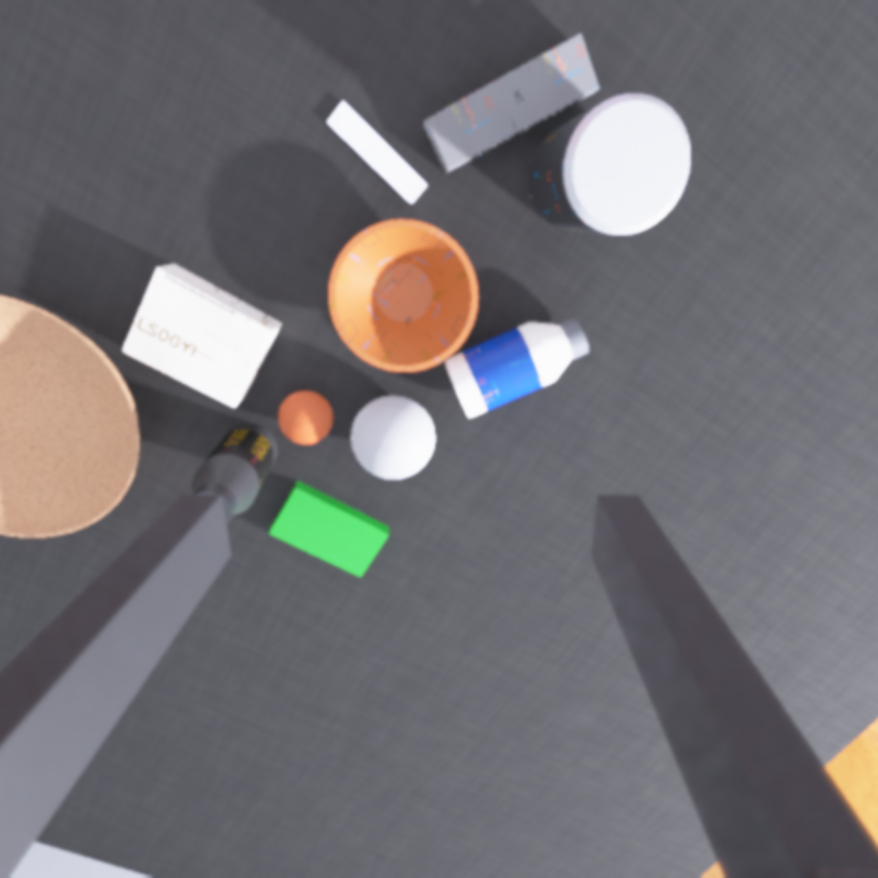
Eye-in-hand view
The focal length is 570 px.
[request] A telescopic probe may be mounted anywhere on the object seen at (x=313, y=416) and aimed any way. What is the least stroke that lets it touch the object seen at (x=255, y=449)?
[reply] 1.9cm
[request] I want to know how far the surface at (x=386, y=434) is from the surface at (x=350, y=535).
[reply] 12.9cm
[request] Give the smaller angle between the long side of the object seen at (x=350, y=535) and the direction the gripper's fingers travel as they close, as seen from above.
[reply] 33 deg
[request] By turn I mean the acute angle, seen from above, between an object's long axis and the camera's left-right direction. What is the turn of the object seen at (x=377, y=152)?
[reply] 42 deg
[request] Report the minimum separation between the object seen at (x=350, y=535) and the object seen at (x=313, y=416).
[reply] 4.7cm
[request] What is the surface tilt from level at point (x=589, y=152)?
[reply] 0 deg
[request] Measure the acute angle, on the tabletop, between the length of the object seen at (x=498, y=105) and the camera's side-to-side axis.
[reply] 26 deg
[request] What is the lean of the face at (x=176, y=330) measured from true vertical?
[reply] 90 deg
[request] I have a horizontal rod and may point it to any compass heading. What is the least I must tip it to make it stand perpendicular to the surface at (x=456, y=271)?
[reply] 39 deg
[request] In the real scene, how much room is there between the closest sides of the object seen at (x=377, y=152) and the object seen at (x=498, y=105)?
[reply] 1.6cm
